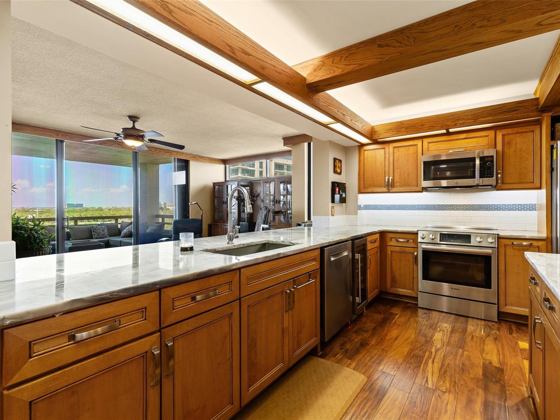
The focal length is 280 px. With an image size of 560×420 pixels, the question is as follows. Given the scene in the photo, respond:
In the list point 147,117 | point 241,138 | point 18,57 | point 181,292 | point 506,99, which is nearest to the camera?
point 181,292

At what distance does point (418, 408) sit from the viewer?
176 cm

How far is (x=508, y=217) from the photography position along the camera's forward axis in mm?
3458

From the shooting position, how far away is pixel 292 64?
2.49 meters

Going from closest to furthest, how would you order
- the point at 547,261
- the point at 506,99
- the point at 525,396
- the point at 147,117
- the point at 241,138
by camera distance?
the point at 547,261, the point at 525,396, the point at 506,99, the point at 147,117, the point at 241,138

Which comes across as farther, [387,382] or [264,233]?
[264,233]

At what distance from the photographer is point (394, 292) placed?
3.69 meters

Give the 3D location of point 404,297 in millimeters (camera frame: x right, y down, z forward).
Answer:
(1673, 1176, 3679)

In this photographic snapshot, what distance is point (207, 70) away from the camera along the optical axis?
74.8 inches

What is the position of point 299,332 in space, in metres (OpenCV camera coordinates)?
(0.15, 0.94, 2.13)

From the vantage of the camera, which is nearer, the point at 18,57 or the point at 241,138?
the point at 18,57

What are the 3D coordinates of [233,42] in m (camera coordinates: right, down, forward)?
(-0.30, -1.08, 1.81)

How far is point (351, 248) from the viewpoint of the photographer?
2964 millimetres

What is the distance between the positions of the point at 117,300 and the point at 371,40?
229cm

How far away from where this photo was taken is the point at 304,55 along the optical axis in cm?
234

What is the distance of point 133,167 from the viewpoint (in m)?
6.14

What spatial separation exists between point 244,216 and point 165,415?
5558 millimetres

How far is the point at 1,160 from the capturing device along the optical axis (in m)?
1.19

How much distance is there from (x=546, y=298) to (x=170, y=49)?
2353 mm

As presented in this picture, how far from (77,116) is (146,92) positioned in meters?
1.71

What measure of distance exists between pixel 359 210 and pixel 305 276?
8.70 ft

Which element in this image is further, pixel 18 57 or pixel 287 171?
pixel 287 171

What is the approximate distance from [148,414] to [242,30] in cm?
229
